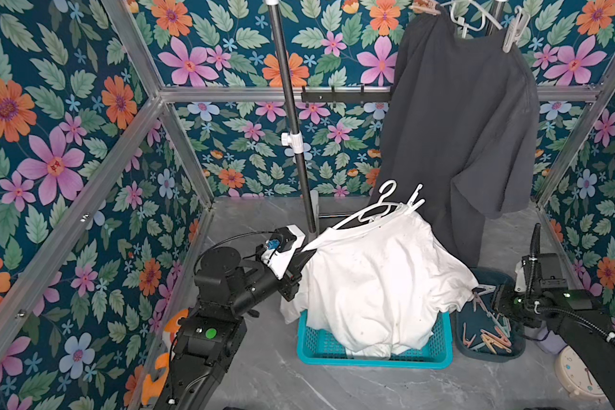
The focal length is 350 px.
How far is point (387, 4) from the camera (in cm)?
79.0
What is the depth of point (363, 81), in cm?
93.8
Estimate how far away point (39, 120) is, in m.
0.627
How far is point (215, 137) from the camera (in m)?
1.070
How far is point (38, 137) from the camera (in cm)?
62.2
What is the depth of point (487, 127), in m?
0.665
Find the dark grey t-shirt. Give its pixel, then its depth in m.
(460, 135), 0.710 m
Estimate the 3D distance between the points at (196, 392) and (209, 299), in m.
0.124
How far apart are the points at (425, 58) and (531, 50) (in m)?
0.337
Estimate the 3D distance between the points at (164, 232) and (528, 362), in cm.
105.7
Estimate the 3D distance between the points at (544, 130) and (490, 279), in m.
0.484
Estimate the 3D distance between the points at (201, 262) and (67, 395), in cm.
46.8
